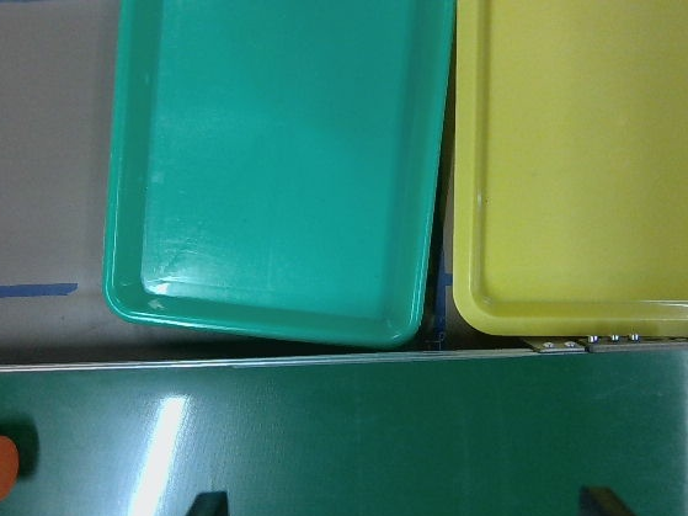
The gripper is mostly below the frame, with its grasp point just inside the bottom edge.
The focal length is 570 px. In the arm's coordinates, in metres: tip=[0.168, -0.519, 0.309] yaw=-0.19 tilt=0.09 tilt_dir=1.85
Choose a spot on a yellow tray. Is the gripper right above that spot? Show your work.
Yellow tray: pixel (602, 216)
Where the gripper would land: (390, 367)
Error right in the image ≈ 0.171 m
Error up in the image ≈ 0.108 m
Image right, in the arm's axes = (cos(yaw), sin(yaw)) = (cos(-0.19), sin(-0.19)) = (0.982, -0.189)
Image up, in the arm's axes = (-sin(yaw), cos(yaw)) = (0.189, 0.982)
Move = error right · image right + error up · image up = 0.171 · (0.982, -0.189) + 0.108 · (0.189, 0.982) = (0.188, 0.074) m
New position = tip + move = (0.168, -0.519) + (0.188, 0.074) = (0.356, -0.445) m
Length of the move = √(0.188² + 0.074²) = 0.202 m
Lined up (within 0.02 m)? 0.202 ≥ 0.02, so no
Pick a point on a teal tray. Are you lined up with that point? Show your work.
Teal tray: pixel (276, 138)
Where the gripper would land: (390, 367)
Error right in the image ≈ -0.087 m
Error up in the image ≈ 0.176 m
Image right, in the arm's axes = (cos(yaw), sin(yaw)) = (cos(-0.19), sin(-0.19)) = (0.982, -0.189)
Image up, in the arm's axes = (-sin(yaw), cos(yaw)) = (0.189, 0.982)
Move = error right · image right + error up · image up = -0.087 · (0.982, -0.189) + 0.176 · (0.189, 0.982) = (-0.052, 0.189) m
New position = tip + move = (0.168, -0.519) + (-0.052, 0.189) = (0.116, -0.330) m
Length of the move = √((-0.052)² + 0.189²) = 0.196 m
Lined up (within 0.02 m)? 0.196 ≥ 0.02, so no
